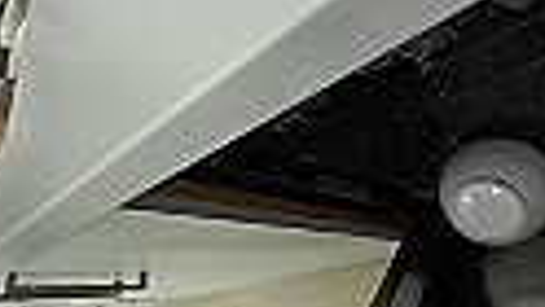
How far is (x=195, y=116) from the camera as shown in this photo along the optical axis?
17.0cm

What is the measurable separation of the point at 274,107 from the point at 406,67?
2.153 ft

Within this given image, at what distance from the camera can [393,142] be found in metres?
0.70

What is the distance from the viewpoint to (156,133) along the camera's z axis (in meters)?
0.18

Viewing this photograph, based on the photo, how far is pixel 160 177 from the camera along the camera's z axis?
23.4 centimetres

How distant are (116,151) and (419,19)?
0.496 feet

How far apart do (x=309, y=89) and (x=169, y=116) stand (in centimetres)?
6.0

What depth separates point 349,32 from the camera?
12.6 centimetres

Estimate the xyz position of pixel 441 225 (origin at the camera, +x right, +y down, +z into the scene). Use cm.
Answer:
(27.5, 11.8, 62.6)

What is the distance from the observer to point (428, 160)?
2.351 ft

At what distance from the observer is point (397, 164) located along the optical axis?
2.277 feet

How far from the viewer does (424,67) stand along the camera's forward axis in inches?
29.11

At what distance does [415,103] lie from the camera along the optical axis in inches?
28.57

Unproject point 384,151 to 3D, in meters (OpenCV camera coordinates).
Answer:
(0.199, -0.004, 0.692)

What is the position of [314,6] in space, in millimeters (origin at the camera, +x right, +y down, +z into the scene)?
(12, -42, 114)
